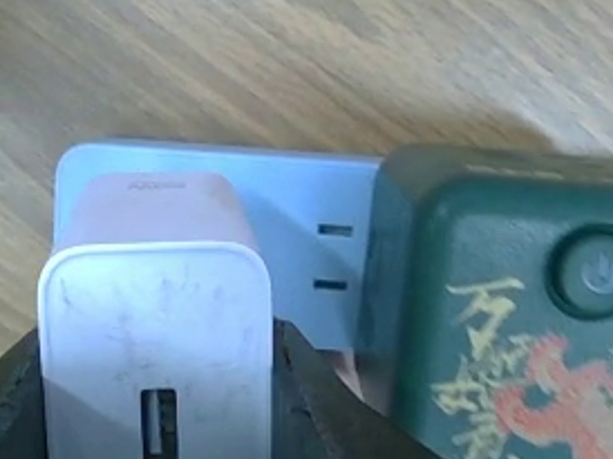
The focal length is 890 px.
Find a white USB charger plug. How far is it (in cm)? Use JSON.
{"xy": [157, 437], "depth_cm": 12.4}
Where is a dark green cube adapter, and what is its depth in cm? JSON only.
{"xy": [573, 325], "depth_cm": 13.9}
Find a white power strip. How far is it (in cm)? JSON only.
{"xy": [316, 236], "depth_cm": 19.9}
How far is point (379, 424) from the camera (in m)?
0.099
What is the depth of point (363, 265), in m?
0.199
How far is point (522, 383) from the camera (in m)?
0.142
